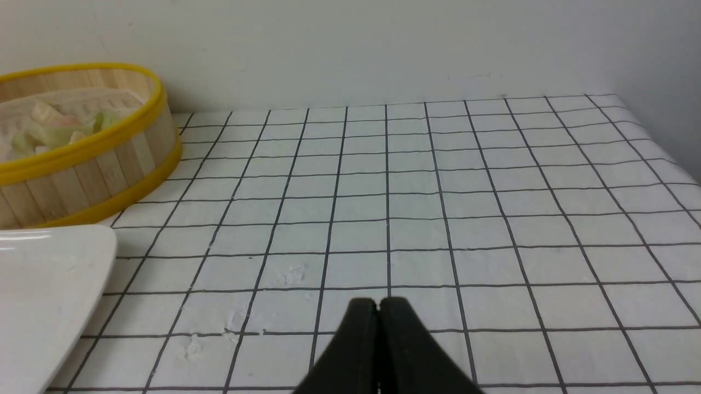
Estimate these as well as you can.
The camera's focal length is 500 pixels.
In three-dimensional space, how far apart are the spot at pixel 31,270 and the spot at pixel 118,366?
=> approximately 129 millimetres
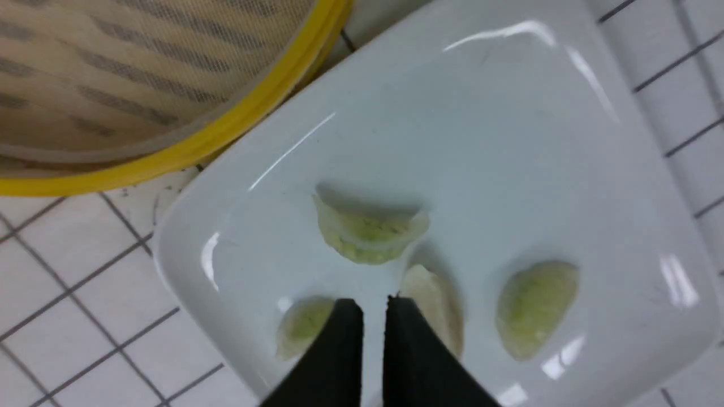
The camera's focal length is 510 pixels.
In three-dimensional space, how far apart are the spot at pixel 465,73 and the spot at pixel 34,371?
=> approximately 265 millimetres
